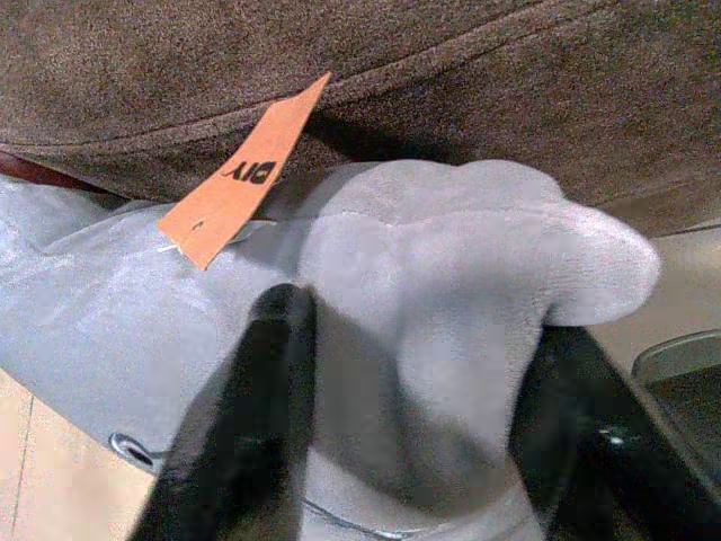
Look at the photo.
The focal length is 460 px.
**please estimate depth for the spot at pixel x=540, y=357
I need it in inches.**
Roughly 2.8 in

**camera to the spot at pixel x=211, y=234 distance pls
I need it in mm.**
Roughly 99 mm

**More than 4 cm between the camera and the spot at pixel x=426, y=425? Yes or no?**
Yes

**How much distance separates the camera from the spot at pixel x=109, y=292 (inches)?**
Roughly 5.5 in

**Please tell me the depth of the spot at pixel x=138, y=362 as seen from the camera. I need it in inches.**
Roughly 5.4 in

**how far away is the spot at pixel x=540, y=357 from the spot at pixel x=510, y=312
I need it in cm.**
Roughly 0.8 cm

